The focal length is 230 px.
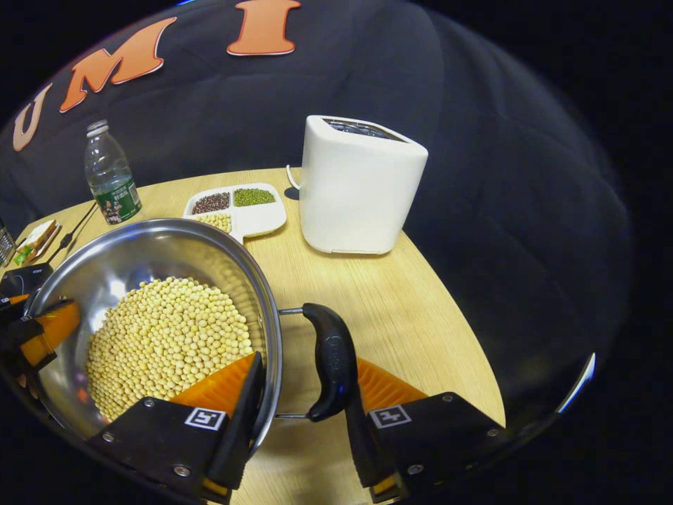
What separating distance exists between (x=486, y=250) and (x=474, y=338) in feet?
1.462

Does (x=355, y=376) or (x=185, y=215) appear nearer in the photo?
(x=355, y=376)

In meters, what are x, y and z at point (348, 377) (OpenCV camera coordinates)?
(0.009, 0.071, 0.097)

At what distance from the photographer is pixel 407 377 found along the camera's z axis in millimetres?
165

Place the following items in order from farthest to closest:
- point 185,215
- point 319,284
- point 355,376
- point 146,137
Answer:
point 146,137, point 185,215, point 319,284, point 355,376

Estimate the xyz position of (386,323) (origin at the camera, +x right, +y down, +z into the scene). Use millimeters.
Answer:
(52, 78, 208)

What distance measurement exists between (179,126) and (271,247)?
17.72 inches

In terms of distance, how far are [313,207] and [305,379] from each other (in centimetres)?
18.6

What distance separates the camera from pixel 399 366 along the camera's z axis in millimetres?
174

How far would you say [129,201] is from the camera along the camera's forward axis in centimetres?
18.0

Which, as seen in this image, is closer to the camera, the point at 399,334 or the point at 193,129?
the point at 399,334

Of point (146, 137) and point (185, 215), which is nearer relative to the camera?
point (185, 215)

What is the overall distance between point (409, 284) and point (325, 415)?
0.199m

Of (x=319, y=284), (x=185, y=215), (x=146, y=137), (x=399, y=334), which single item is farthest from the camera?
(x=146, y=137)

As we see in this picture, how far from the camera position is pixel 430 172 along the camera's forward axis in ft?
2.012

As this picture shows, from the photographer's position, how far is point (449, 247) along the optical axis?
0.634 metres

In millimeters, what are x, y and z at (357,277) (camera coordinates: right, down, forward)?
(24, 31, 250)

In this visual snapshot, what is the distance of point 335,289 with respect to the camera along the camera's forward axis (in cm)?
23.1

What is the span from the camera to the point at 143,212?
217 mm

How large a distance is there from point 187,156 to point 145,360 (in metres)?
0.540

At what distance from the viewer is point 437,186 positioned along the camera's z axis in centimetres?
60.5

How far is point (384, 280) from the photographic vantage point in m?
0.254

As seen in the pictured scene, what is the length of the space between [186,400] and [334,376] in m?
0.072
